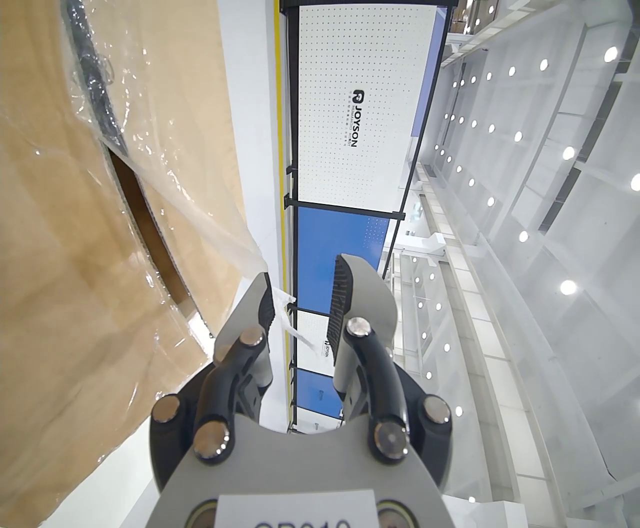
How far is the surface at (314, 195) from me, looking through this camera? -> 2389mm.
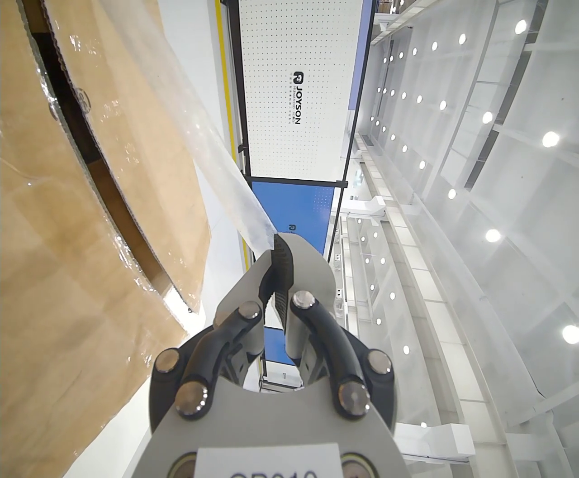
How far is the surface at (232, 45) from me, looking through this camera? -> 1756mm.
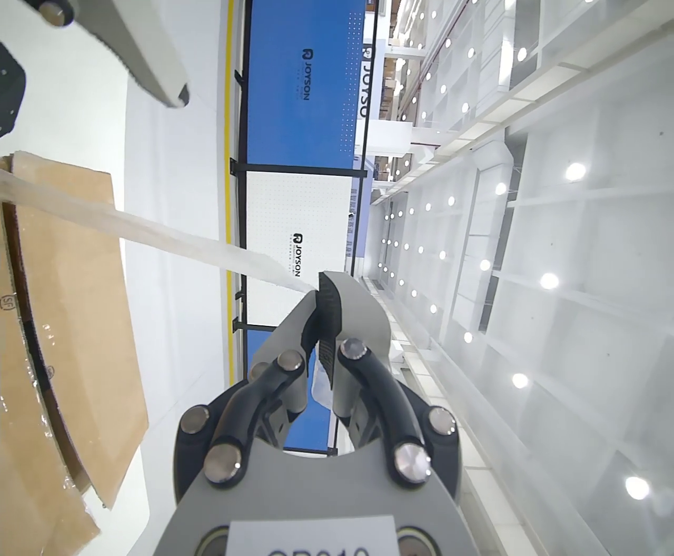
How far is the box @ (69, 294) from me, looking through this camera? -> 227mm.
